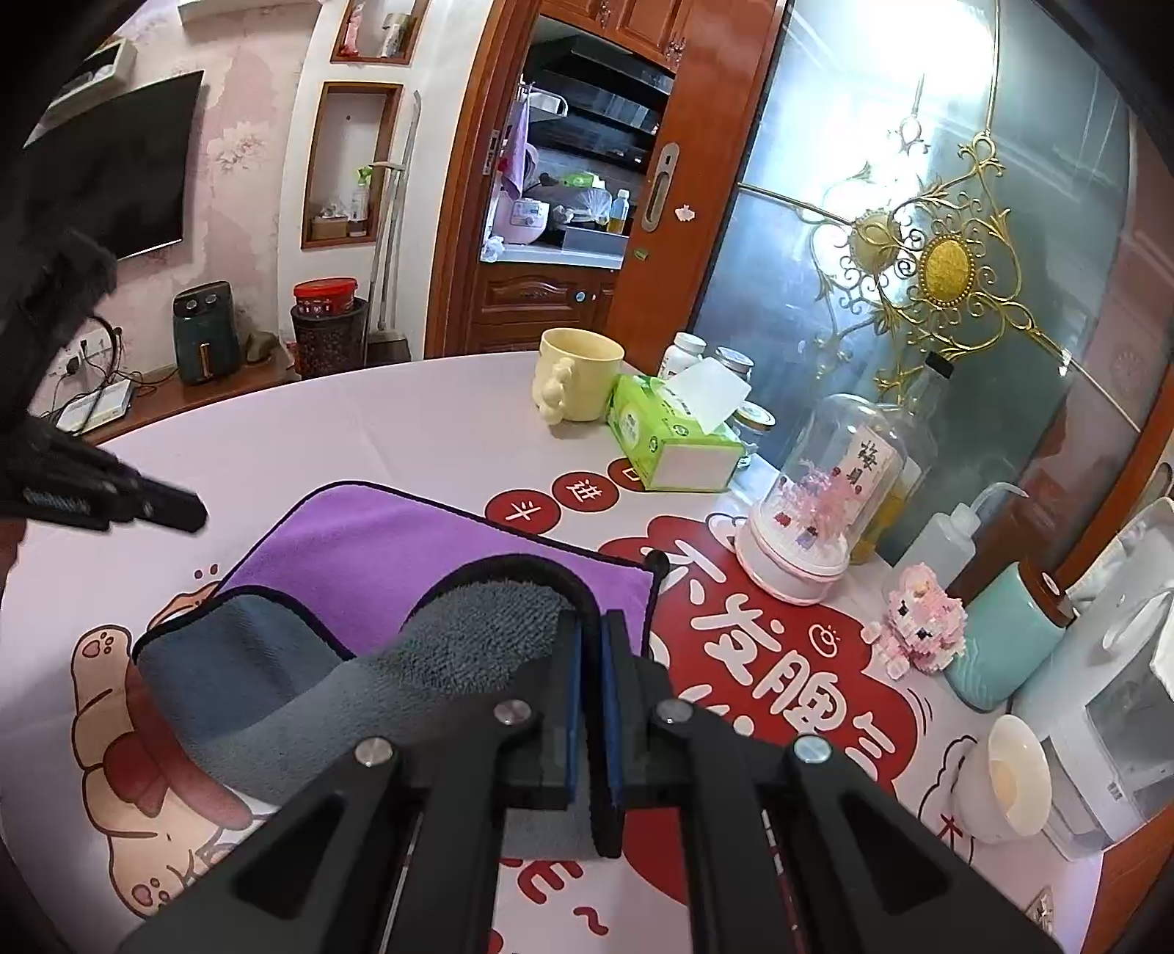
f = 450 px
The green tissue box at pixel 654,428 has a width of 8.1 centimeters.
A ruler laid along the green tissue box at pixel 654,428 would read about 15.0 centimeters.
Measured from the camera, the green tissue box at pixel 654,428 is 41.0 centimeters away.
The physical width of the cream mug at pixel 580,362 comes out to 8.5 centimeters.
